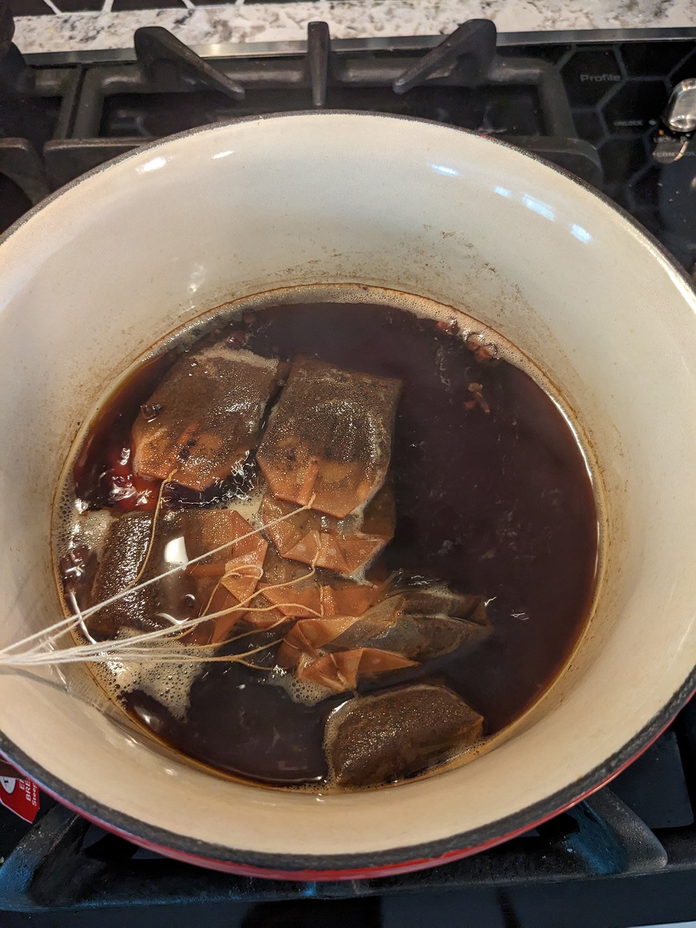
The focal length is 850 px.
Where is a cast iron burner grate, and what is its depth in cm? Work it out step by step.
Position in the image: (323, 84)
Endpoints: (82, 98), (564, 94)
Apparent size = √((564 - 82)² + (98 - 94)²) = 482 px
Real size ≈ 21.9 cm
Distance = focal length × real size / apparent size = 850 × 21.9 / 482 = 38.6 cm
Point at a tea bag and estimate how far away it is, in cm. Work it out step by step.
Position in the image: (389, 630)
Endpoints: (283, 641), (487, 621)
Apparent size = √((487 - 283)² + (641 - 621)²) = 205 px
Real size ≈ 7.3 cm
Distance = focal length × real size / apparent size = 850 × 7.3 / 205 = 30.3 cm
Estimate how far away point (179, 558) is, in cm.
32.5
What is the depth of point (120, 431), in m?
0.36
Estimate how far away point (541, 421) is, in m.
0.36
